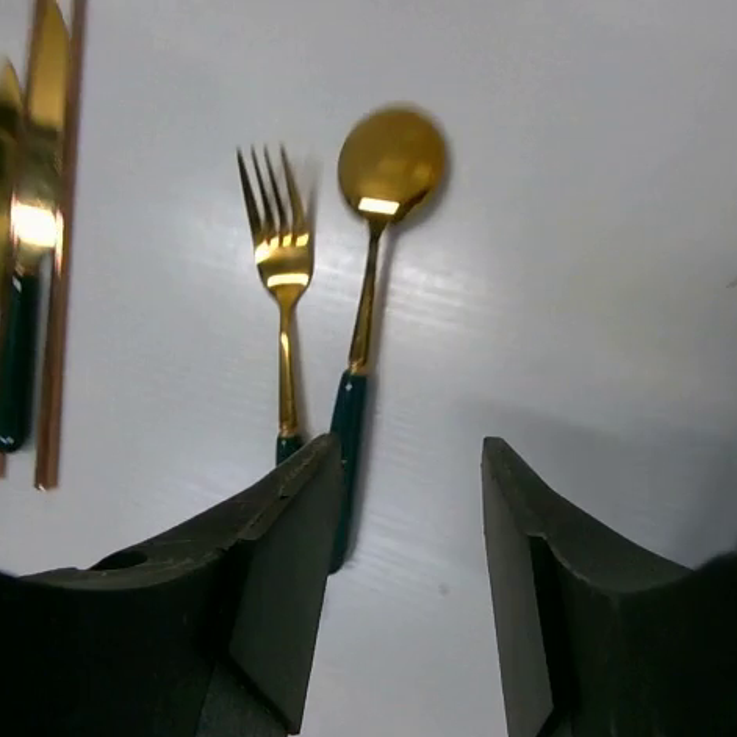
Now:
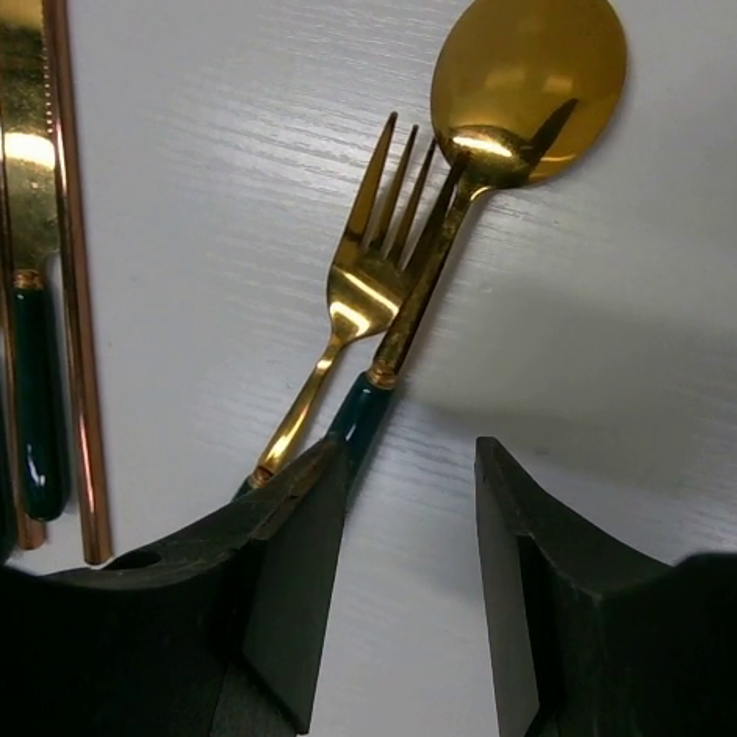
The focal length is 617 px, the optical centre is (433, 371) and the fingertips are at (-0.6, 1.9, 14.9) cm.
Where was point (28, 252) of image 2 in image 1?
[28, 251]
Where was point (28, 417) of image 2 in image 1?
[8, 369]
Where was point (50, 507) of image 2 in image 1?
[12, 440]
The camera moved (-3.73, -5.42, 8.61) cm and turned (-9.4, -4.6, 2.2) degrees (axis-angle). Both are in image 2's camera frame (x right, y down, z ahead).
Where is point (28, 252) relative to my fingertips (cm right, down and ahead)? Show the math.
Same point in image 1: (28, 251)
Lens distortion: small
With the camera's turn undone = (28, 251) rotated by (9.4, 4.6, -2.2) degrees = (74, 165)
Shift in y = 165 - 252 = -87 px
Pixels from centre = 165 - 371 = -206 px
Depth = (focal length * move down - pixels from centre * move ahead) / shift = (617 * (-5.42) - (-206) * 8.61) / (-87) = (-3344.14 - (-1773.66)) / (-87) = -1570.48 / (-87) = 18.1 cm
Right of the camera ≈ -12.1 cm
Down from the camera ≈ -3.5 cm
From the fingertips = (right, down, depth) - fingertips = (-12.1, -3.5, 18.1) - (-0.6, 1.9, 14.9) = (-11.5, -5.4, 3.2) cm
Would closing now pinch that exact spot? no
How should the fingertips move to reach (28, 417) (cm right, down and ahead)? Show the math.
Same point in image 1: (8, 369)
Lens distortion: small
With the camera's turn undone = (8, 369) rotated by (9.4, 4.6, -2.2) degrees = (71, 284)
Shift in y = 284 - 417 = -133 px
Pixels from centre = 284 - 371 = -87 px
Depth = (focal length * move down - pixels from centre * move ahead) / shift = (617 * (-5.42) - (-87) * 8.61) / (-133) = (-3344.14 - (-749.07)) / (-133) = -2595.07 / (-133) = 19.5 cm
Right of the camera ≈ -13.0 cm
Down from the camera ≈ 1.5 cm
From the fingertips = (right, down, depth) - fingertips = (-13.0, 1.5, 19.5) - (-0.6, 1.9, 14.9) = (-12.4, -0.4, 4.6) cm
Would closing now pinch that exact spot? no
